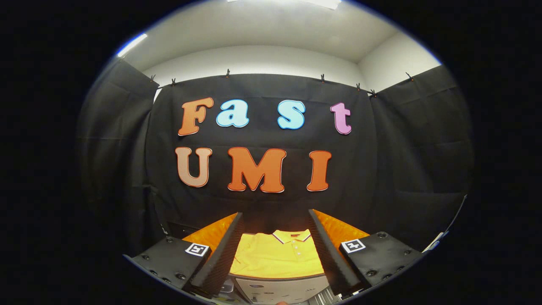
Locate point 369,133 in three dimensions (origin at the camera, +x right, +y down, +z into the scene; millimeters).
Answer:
(815, -211, 948)

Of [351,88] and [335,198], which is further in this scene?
[351,88]

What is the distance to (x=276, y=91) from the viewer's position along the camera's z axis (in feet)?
2.983

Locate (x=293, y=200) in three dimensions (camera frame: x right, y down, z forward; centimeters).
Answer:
(12.1, 34.9, 85.4)

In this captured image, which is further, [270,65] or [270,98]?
[270,65]

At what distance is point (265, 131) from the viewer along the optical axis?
869 millimetres

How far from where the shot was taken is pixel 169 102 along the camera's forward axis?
82.3cm

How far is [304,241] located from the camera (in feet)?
1.442

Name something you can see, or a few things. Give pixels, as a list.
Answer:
- yellow polo shirt [277, 256]

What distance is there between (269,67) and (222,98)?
66.4 cm

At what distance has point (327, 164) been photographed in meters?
0.883

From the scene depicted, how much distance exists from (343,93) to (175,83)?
1.554 metres

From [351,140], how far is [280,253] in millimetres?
960

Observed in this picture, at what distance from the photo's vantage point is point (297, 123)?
889mm

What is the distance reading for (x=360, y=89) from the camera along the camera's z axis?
3.291ft

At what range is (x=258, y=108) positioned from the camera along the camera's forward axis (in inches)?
34.78

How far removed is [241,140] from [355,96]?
109.5 centimetres

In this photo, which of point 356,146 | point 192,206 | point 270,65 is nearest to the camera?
point 192,206
